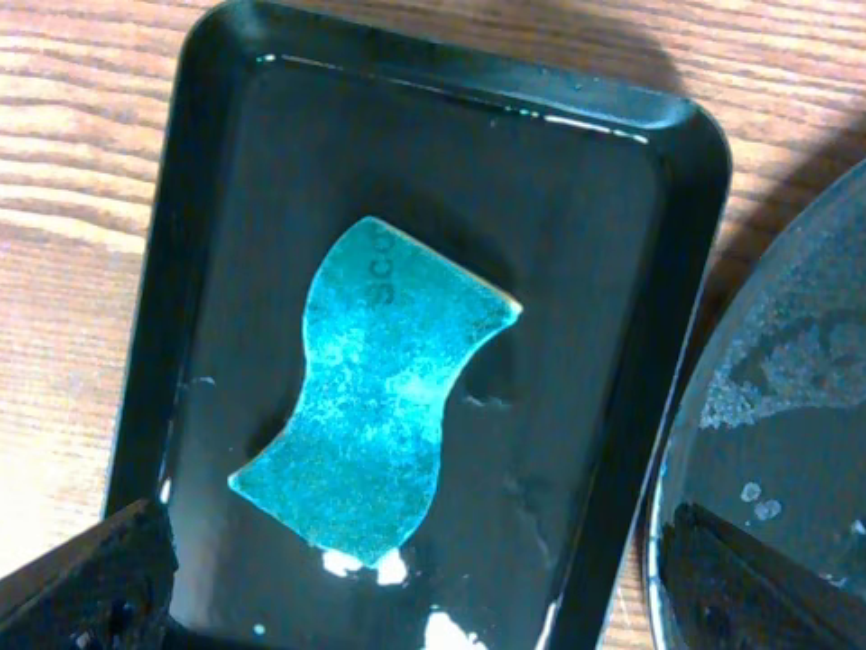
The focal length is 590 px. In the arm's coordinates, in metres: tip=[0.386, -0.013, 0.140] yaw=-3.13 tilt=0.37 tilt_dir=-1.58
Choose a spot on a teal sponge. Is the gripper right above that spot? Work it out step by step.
Teal sponge: pixel (376, 387)
Where the gripper would land: (414, 392)
Error right in the picture ~ -0.014 m
Error up in the picture ~ 0.001 m
Picture right, in the arm's axes = (cos(yaw), sin(yaw)) = (cos(-3.13), sin(-3.13)) = (-1.000, -0.012)
Picture up, in the arm's axes = (-sin(yaw), cos(yaw)) = (0.012, -1.000)
Move = error right * picture right + error up * picture up = -0.014 * (-1.000, -0.012) + 0.001 * (0.012, -1.000) = (0.014, -0.001) m
Goal = tip + move = (0.386, -0.013) + (0.014, -0.001) = (0.400, -0.014) m
Length of the move = sqrt(0.014**2 + (-0.001)**2) = 0.014 m
Lined up (within 0.02 m)? 0.014 < 0.02, so yes
